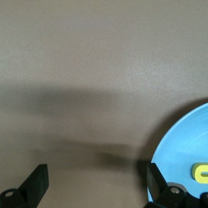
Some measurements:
Input: What would it take, sideways and vertically, for the arm to point at the blue plate at 177,147 in cm?
Output: That's 9.2 centimeters to the right and 0.5 centimeters up.
Input: Ignoring left-right and up-down, how far ahead of the fingers along the approach axis is the blue plate at 177,147 in cm?
Output: Approx. 3.3 centimeters.
